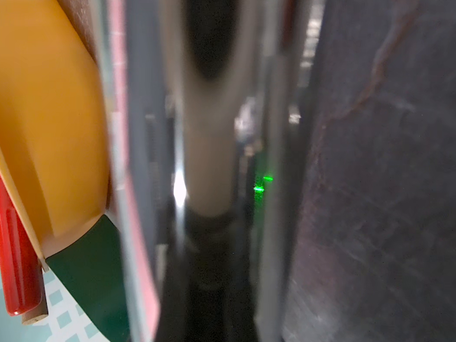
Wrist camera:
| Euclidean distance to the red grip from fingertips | 7.9 in |
